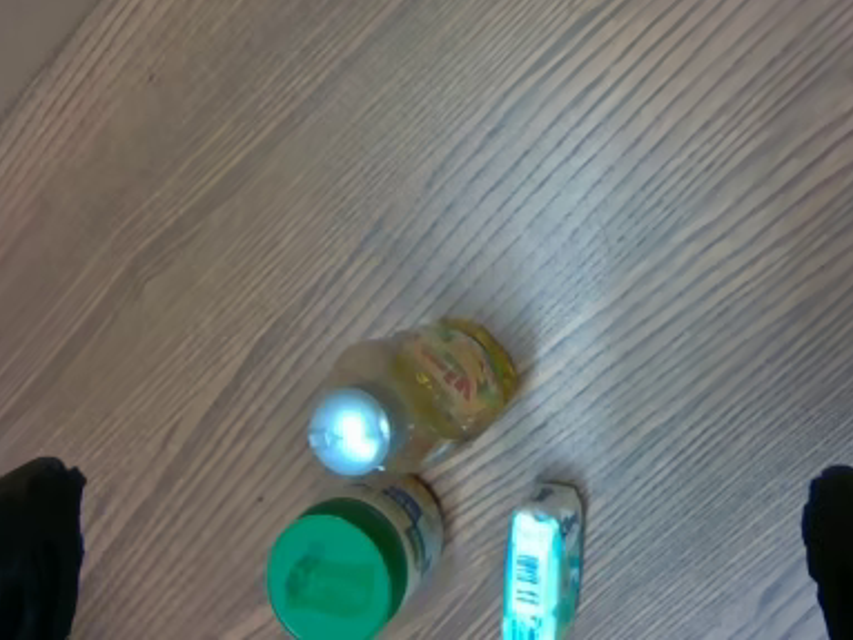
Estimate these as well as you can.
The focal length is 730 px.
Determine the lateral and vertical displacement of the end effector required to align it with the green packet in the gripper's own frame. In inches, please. right by 1.5 inches; down by 8.0 inches
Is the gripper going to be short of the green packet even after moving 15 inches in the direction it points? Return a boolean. false
